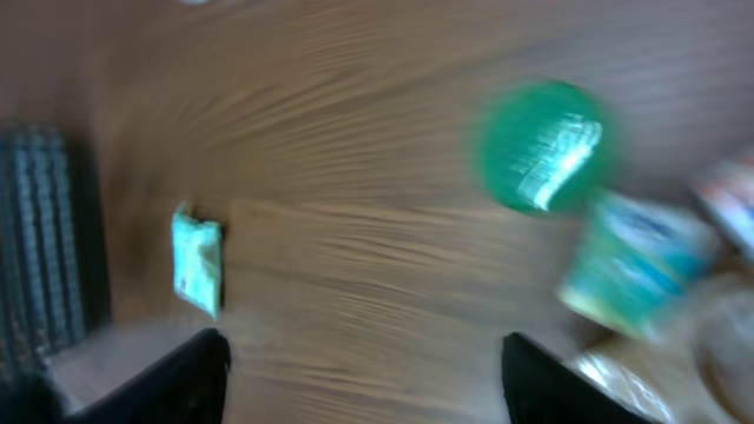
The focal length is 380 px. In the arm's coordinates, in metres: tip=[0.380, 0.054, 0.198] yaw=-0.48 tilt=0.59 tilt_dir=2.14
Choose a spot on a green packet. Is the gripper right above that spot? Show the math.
Green packet: pixel (648, 252)
Where the gripper would land: (521, 223)
Gap right in the image: about 0.073 m
Gap up in the image: about -0.004 m
Image right, in the arm's axes = (cos(yaw), sin(yaw)) = (cos(-0.48), sin(-0.48)) = (0.887, -0.462)
Image up, in the arm's axes = (-sin(yaw), cos(yaw)) = (0.462, 0.887)
Move = gap right * image right + gap up * image up = 0.073 * (0.887, -0.462) + (-0.004) * (0.462, 0.887) = (0.063, -0.037) m
New position = tip + move = (0.380, 0.054) + (0.063, -0.037) = (0.443, 0.017) m
Distance to move = sqrt(0.063^2 + (-0.037)^2) = 0.073 m
Lined up (within 0.02 m)? 0.073 >= 0.02, so no
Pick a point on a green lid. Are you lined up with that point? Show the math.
Green lid: pixel (548, 137)
Where the gripper would land: (521, 223)
Gap right in the image: about 0.024 m
Gap up in the image: about 0.056 m
Image right, in the arm's axes = (cos(yaw), sin(yaw)) = (cos(-0.48), sin(-0.48)) = (0.887, -0.462)
Image up, in the arm's axes = (-sin(yaw), cos(yaw)) = (0.462, 0.887)
Move = gap right * image right + gap up * image up = 0.024 * (0.887, -0.462) + 0.056 * (0.462, 0.887) = (0.047, 0.039) m
New position = tip + move = (0.380, 0.054) + (0.047, 0.039) = (0.427, 0.093) m
Distance to move = sqrt(0.047^2 + 0.039^2) = 0.061 m
Lined up (within 0.02 m)? 0.061 >= 0.02, so no
